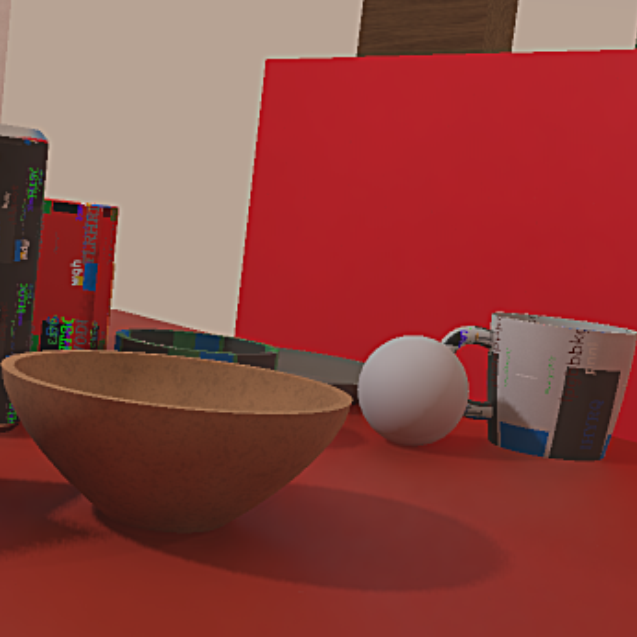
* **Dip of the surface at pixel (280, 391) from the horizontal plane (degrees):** 72 deg
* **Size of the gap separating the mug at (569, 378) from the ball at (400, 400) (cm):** 0.5 cm
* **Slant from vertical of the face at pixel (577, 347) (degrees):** 2 deg
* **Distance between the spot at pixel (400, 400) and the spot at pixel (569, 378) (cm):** 9.6 cm
